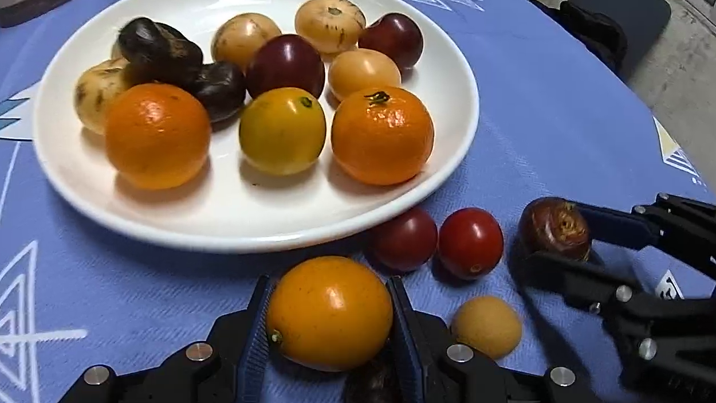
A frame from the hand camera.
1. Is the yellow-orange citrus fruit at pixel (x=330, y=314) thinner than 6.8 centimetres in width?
yes
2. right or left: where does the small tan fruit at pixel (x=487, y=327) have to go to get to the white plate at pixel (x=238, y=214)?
left
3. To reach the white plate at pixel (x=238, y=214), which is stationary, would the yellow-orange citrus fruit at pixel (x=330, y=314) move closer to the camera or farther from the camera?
farther
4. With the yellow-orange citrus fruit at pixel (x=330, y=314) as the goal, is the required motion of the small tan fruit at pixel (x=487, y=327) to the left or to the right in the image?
left
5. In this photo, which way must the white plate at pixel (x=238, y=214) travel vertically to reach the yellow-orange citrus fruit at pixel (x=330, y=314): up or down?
down
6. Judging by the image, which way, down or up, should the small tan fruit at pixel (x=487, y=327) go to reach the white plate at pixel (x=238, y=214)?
up
